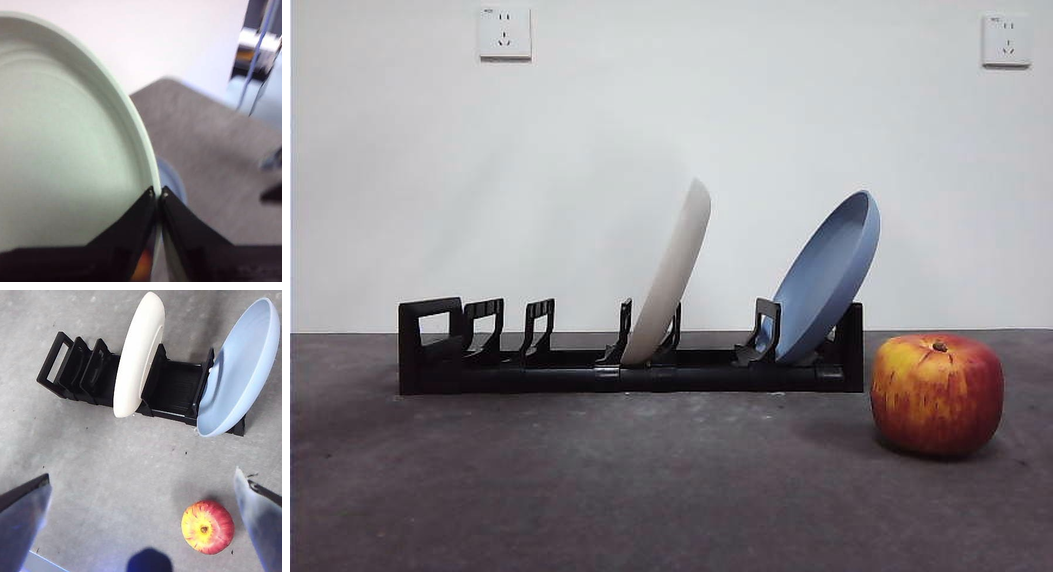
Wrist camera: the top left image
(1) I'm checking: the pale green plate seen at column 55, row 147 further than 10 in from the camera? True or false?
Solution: false
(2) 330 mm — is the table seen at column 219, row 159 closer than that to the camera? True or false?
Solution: false
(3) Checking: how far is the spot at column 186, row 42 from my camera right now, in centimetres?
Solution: 116 cm
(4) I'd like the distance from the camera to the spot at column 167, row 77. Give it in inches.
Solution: 46 in
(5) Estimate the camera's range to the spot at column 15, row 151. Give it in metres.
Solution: 0.18 m
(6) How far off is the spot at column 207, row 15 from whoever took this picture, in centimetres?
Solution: 117 cm
